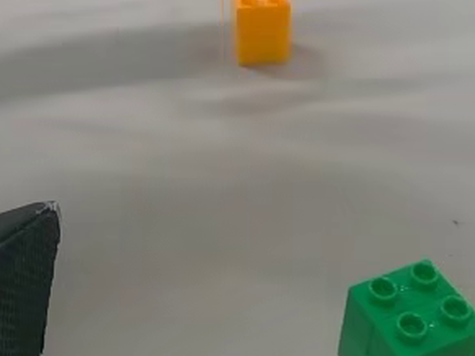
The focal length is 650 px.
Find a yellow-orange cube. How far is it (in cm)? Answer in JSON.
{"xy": [261, 10], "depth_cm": 35.7}
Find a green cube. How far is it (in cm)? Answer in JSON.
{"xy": [410, 335], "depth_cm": 18.6}
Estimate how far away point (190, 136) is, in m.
0.323
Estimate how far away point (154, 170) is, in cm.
30.2
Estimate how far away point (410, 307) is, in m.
0.198
